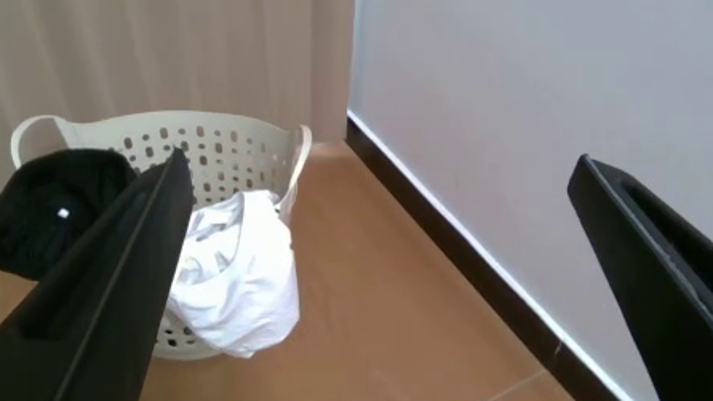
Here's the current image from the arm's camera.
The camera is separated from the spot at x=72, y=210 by 75.0cm.
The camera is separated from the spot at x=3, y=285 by 104.5cm.
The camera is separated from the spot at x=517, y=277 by 100.7cm.
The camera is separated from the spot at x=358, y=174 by 140.0cm.
